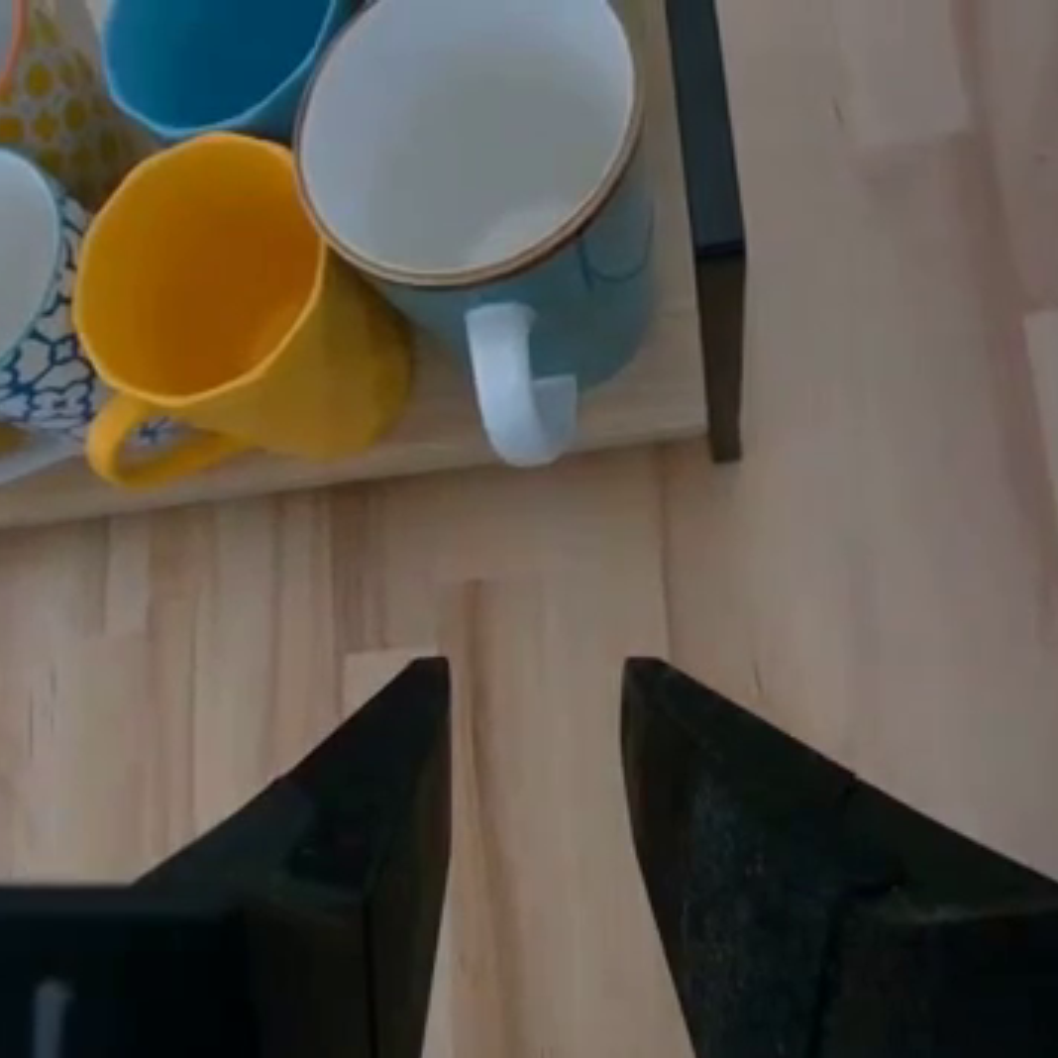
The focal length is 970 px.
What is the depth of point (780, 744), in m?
0.083
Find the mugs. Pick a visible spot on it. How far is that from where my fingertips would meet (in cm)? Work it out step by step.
Where the fingertips would meet: pixel (554, 714), depth ≈ 11.0 cm
Mugs: pixel (206, 298), depth ≈ 33.3 cm
Ahead = object depth - fingertip depth = 33.3 - 11.0 = 22.3 cm
Right of the fingertips ≈ -10.0 cm
Down from the fingertips ≈ -10.5 cm
Total distance = √(ahead² + right² + down²) = √(22.3² + (-10.0)² + (-10.5)²) = 26.6 cm
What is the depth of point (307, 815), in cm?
6.9
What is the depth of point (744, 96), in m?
0.402
